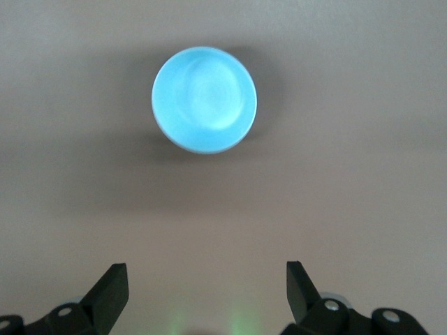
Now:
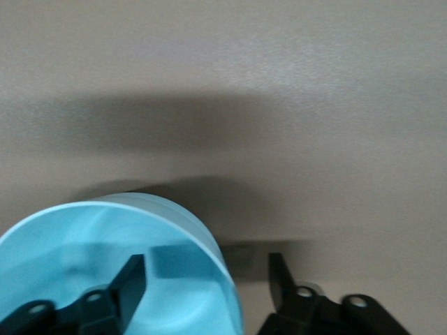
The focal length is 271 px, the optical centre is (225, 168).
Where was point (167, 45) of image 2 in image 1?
out of view
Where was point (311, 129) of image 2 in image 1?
[295, 19]
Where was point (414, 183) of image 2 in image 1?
[347, 48]
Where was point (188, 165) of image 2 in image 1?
[235, 41]
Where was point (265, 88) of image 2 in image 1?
out of view
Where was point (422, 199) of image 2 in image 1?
[351, 57]
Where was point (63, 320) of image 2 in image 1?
on the gripper
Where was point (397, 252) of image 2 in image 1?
[338, 86]
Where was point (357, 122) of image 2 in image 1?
[319, 14]
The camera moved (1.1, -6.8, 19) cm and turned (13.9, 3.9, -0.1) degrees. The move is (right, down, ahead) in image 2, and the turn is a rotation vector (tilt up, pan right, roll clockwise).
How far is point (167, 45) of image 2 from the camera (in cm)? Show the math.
Same point in image 1: out of view, so can't triangulate
Depth by eye ≈ 14.0 cm
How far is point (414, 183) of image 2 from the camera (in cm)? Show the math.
Same point in image 1: (347, 48)
Lens distortion: small
With the camera's turn undone = (347, 48) rotated by (-13.9, -3.9, 0.1) degrees = (318, 123)
Shift in x = 318 - 414 = -96 px
Pixels from centre = 318 - 225 = 93 px
Depth = (focal length * move right - pixels from centre * move ahead) / shift = (271 * 1.1 - 93 * 19) / (-96) = (298.1 - 1767) / (-96) = -1468.9 / (-96) = 15.3 cm
